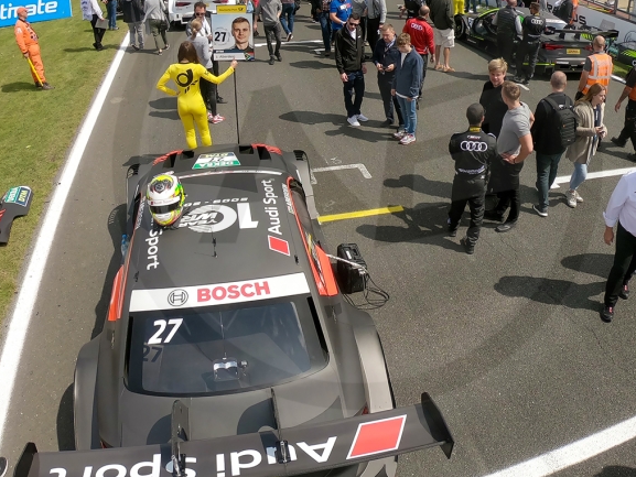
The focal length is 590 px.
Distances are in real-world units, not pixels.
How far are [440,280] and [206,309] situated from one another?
3.29m

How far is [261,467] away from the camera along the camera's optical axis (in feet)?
11.2

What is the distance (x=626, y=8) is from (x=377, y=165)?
557 inches

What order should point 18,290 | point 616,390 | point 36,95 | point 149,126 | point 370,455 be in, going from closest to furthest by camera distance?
point 370,455, point 616,390, point 18,290, point 149,126, point 36,95

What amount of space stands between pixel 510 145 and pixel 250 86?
7.58 meters

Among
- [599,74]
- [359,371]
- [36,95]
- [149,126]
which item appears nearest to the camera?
[359,371]

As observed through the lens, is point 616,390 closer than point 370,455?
No

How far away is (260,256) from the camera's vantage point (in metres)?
4.51

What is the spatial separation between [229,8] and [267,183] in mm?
6714

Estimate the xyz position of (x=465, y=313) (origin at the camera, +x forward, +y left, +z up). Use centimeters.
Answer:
(617, -155, -77)

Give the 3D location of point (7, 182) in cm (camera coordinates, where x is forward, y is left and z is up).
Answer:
(919, 470, 89)

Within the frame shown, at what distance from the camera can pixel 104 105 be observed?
12.1 meters

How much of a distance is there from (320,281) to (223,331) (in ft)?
3.02

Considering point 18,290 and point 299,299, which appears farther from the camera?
point 18,290

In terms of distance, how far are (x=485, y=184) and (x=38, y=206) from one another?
241 inches

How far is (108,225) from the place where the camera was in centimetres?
785

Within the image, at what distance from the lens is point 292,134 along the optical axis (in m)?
10.3

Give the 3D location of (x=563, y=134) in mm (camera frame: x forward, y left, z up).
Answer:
(7149, -3123, 1313)

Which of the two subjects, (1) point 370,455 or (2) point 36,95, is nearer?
(1) point 370,455

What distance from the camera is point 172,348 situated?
4.10 m

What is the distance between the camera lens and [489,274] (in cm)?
673

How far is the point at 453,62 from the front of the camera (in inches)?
566

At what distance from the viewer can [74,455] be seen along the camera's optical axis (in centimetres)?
347
